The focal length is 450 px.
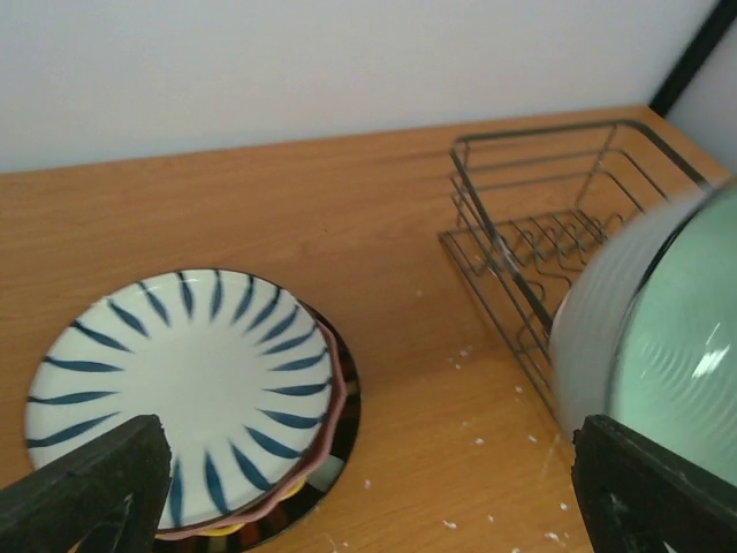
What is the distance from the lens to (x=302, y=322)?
1.192ft

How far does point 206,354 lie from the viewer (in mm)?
342

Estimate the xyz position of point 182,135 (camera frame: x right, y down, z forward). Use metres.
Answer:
(-0.231, -0.180, 0.567)

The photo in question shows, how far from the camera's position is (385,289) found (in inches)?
18.76

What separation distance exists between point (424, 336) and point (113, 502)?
0.38 metres

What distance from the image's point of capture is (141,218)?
1.635 feet

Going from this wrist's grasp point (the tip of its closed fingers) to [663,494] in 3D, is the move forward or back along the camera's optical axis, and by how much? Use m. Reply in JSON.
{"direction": "back", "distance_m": 0.030}

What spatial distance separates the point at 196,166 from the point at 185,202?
2.59 inches

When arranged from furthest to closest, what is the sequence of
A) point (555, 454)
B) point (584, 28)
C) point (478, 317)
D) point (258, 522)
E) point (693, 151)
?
point (693, 151) → point (584, 28) → point (478, 317) → point (555, 454) → point (258, 522)

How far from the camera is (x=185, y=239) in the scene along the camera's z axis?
0.49m

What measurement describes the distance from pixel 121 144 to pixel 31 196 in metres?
0.12

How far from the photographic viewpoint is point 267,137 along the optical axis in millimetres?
611

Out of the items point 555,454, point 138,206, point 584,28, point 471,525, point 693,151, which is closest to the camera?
point 471,525

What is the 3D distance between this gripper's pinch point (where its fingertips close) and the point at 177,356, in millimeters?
283

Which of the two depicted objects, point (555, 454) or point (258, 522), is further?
point (555, 454)

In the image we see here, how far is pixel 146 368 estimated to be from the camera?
32.8 centimetres

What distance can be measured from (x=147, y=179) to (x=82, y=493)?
21.23 inches

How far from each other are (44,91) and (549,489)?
2.065 feet

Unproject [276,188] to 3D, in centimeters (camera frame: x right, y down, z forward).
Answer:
(-10.8, -11.0, 55.4)

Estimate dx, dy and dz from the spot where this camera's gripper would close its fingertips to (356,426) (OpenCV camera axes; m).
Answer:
(-0.008, 0.083, 0.261)

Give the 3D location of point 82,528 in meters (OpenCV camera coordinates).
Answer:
(-0.043, 0.038, 0.068)

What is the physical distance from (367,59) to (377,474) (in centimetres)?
48.5

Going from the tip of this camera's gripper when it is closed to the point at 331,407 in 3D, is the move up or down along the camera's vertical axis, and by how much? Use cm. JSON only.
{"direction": "down", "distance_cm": 5.7}

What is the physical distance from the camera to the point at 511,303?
19.03 inches

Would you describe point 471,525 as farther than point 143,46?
No

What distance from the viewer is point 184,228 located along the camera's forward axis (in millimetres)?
496

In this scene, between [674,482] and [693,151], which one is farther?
[693,151]
